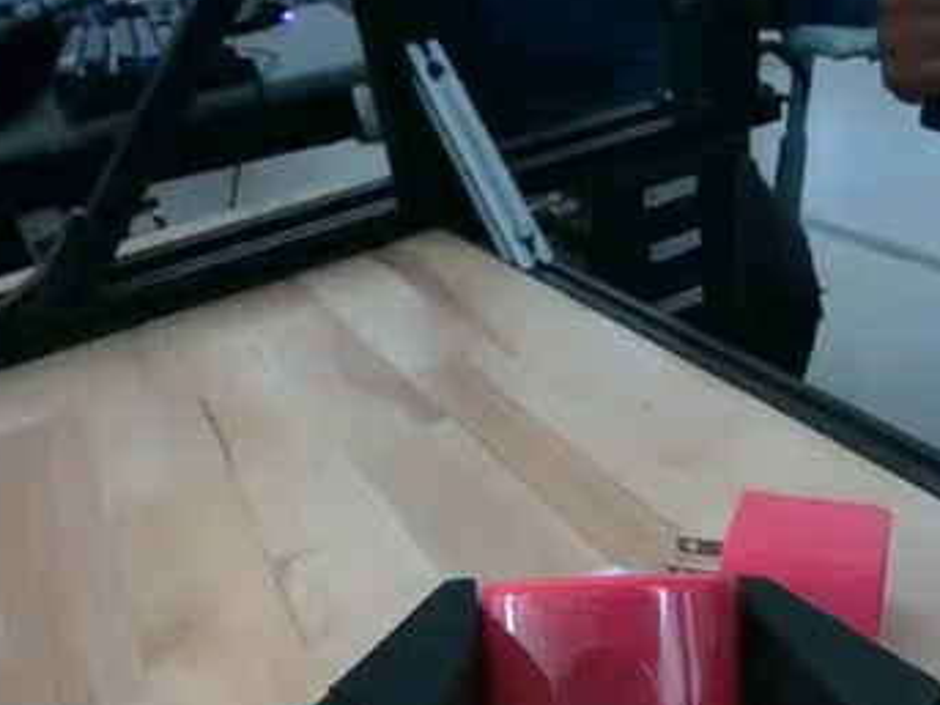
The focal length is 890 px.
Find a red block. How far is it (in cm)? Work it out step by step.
Position in the image: (807, 558)
Edges: (725, 544), (887, 574)
Apparent span = √((887 - 725)² + (574 - 544)²) = 165 px
Actual span ≈ 3.8 cm
Distance from the camera = focal length × actual span / apparent span = 890 × 3.8 / 165 = 20.5 cm
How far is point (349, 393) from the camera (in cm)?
38.6
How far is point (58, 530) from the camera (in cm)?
32.6
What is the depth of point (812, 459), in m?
0.298
